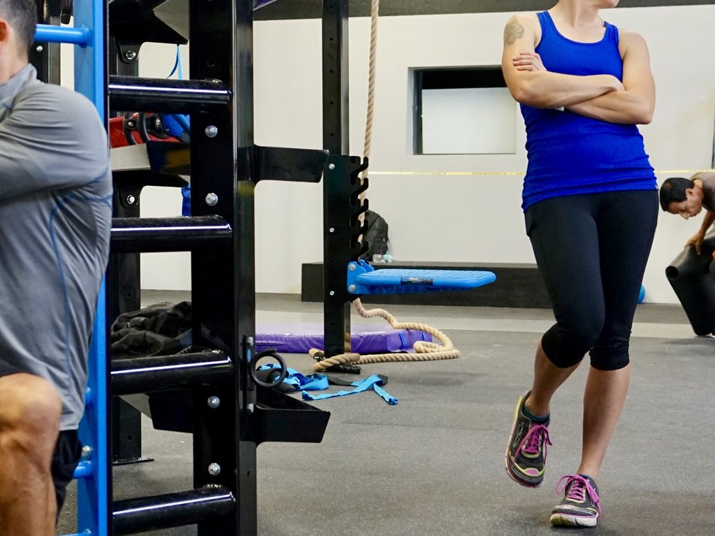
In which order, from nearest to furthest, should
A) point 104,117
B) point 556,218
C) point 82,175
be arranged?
point 82,175 → point 104,117 → point 556,218

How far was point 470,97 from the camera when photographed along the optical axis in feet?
37.8

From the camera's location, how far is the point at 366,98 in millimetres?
10694

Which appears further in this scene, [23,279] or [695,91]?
[695,91]

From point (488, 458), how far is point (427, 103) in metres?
7.79

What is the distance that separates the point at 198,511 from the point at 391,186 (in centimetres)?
875

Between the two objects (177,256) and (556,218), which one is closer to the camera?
(556,218)

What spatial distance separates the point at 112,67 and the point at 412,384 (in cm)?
262

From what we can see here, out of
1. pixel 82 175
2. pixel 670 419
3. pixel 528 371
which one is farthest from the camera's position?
pixel 528 371

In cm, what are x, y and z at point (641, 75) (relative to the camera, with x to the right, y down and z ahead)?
(67, -45, 322)

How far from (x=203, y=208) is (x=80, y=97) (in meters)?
0.64

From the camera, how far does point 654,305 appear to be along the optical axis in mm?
10691

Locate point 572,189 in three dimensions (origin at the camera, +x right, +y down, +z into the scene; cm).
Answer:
(50, -18, 316)

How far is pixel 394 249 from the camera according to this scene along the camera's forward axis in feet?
36.9

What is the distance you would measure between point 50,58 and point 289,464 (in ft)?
4.53

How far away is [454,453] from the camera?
163 inches

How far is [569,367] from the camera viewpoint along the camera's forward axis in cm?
321

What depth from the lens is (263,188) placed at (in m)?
11.2

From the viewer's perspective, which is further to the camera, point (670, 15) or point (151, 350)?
point (670, 15)

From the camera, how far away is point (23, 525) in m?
1.95

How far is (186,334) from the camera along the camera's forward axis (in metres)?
3.33

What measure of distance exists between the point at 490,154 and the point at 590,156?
26.6 ft

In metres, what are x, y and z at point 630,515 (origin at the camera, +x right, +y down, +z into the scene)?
(0.67, 0.61, 3.35)
